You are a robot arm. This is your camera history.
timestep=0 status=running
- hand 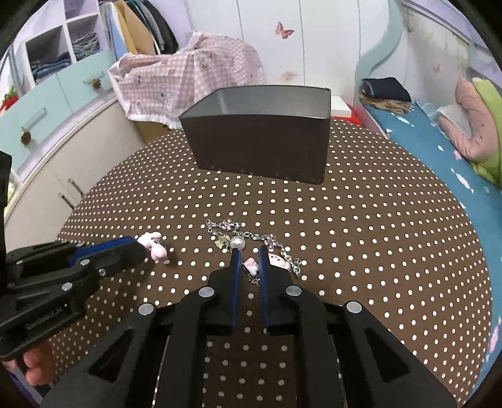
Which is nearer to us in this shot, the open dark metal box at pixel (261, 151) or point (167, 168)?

open dark metal box at pixel (261, 151)

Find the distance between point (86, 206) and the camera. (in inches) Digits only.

8.8

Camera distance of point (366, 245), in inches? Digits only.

5.0

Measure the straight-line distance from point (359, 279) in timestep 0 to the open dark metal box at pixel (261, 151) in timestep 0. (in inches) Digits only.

5.3

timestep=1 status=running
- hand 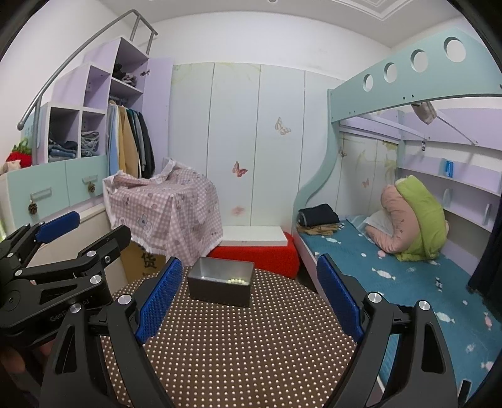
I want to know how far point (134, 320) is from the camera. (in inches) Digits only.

2.5

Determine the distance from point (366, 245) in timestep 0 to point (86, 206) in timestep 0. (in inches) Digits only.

13.9

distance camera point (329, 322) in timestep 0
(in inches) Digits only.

2.4

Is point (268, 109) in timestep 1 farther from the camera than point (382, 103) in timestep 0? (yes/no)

yes

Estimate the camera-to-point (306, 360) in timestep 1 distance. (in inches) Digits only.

10.0

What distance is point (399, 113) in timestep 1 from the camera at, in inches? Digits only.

54.5

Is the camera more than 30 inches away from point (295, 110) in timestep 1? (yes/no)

yes

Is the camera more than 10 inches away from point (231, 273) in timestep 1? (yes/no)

yes

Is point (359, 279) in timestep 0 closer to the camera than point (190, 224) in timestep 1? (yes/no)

yes

